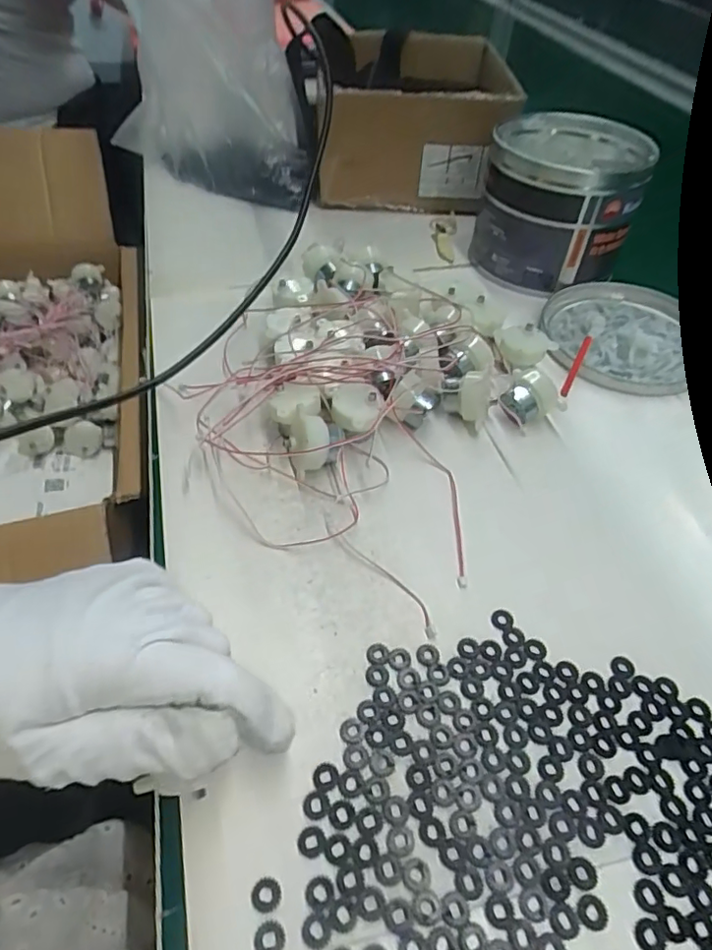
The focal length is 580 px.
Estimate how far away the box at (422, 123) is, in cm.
61.4
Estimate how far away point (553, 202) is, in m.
0.441
